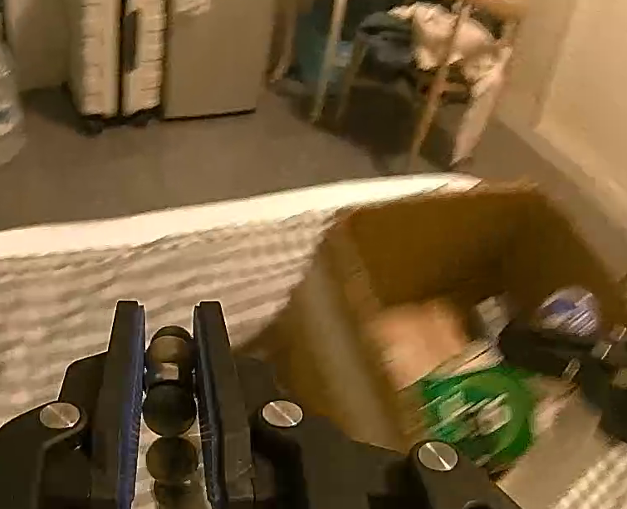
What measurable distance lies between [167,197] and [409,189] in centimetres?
95.2

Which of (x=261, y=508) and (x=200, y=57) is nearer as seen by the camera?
(x=261, y=508)

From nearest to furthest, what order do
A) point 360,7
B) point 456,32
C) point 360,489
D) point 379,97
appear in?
point 360,489
point 456,32
point 360,7
point 379,97

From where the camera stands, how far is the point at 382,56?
1.591 m

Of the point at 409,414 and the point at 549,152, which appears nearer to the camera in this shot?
the point at 409,414

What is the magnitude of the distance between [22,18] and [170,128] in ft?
2.339

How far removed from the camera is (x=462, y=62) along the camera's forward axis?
159.6 cm

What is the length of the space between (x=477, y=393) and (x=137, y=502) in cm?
25.1

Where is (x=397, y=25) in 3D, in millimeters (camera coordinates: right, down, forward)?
(317, -744, 1589)

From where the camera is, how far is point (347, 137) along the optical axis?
1931 mm

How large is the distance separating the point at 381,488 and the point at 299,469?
0.049 ft

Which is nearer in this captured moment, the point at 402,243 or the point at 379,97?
the point at 402,243

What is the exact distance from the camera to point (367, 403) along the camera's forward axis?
0.326m

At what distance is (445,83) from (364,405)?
58.47 inches

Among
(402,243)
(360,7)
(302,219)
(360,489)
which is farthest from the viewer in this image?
(360,7)

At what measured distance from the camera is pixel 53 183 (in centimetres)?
135.8

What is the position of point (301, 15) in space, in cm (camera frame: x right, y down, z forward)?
(-1.0, -98.0, 196.8)

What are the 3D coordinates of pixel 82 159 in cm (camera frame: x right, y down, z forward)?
(-72.4, -29.8, 147.4)

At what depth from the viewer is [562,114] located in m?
2.143

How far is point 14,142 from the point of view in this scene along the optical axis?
134.8 centimetres

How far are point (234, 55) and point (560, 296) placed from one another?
153.2 centimetres

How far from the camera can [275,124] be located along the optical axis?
1.880 meters

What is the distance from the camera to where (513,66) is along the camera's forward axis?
7.484ft
